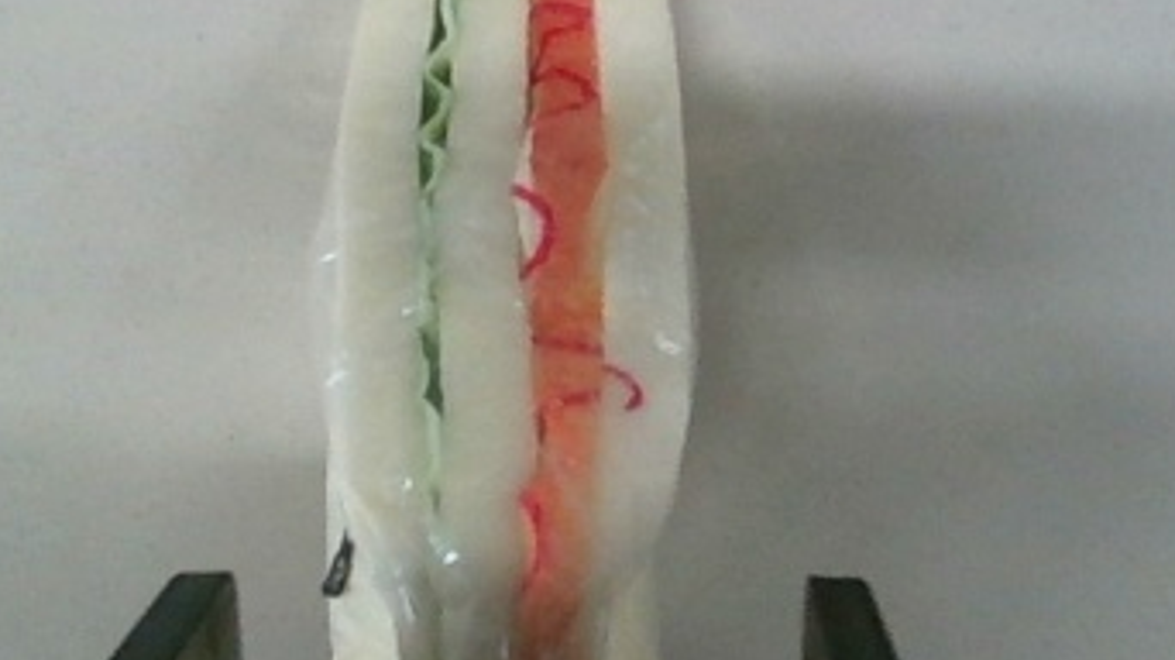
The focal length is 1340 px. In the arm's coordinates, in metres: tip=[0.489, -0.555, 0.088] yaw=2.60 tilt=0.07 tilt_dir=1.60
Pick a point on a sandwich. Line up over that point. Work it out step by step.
Sandwich: at (510, 489)
Spot straight below the gripper: (528, 623)
Error right in the picture ≈ -0.002 m
Error up in the picture ≈ 0.014 m
Picture right, in the arm's axes = (cos(yaw), sin(yaw)) = (cos(2.60), sin(2.60)) = (-0.857, 0.516)
Picture up, in the arm's axes = (-sin(yaw), cos(yaw)) = (-0.516, -0.857)
Move = error right · picture right + error up · picture up = -0.002 · (-0.857, 0.516) + 0.014 · (-0.516, -0.857) = (-0.006, -0.013) m
Goal = tip + move = (0.489, -0.555) + (-0.006, -0.013) = (0.483, -0.568) m
Distance to move = √((-0.006)² + (-0.013)²) = 0.014 m
Lined up already (within 0.02 m)? 0.014 < 0.02, so yes
